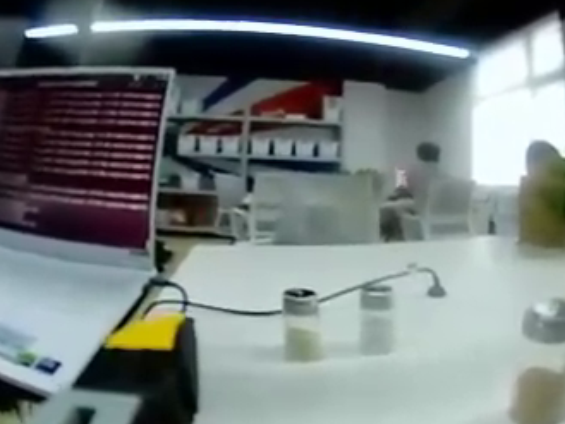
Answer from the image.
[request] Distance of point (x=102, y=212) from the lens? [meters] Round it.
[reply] around 0.4 m
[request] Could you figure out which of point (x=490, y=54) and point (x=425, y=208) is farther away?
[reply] point (x=490, y=54)
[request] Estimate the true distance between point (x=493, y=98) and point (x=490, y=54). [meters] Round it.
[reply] around 0.6 m
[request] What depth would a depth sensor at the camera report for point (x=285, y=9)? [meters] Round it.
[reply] around 3.3 m
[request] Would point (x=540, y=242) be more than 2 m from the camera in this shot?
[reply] nope
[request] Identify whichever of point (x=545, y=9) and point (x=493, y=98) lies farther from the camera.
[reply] point (x=493, y=98)
